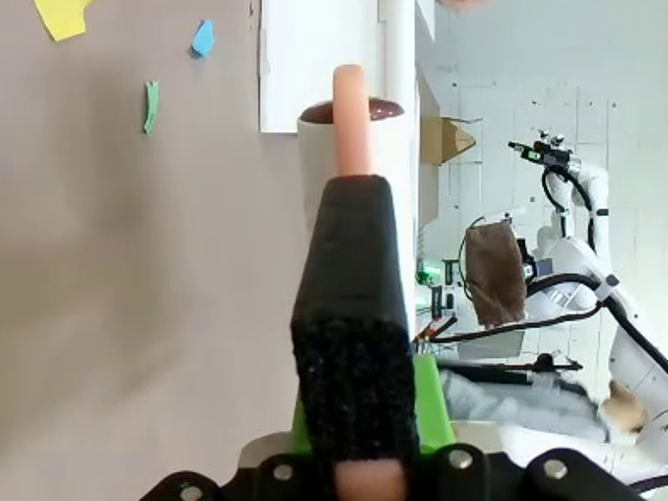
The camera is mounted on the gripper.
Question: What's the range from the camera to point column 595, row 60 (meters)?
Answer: About 3.87 m

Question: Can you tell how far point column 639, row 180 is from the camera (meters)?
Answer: About 3.85 m

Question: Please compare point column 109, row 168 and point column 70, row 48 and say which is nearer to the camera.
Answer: Point column 70, row 48

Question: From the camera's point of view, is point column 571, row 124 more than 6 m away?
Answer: No

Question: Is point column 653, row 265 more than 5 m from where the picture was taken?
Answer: No

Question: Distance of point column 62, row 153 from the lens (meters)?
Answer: About 0.20 m

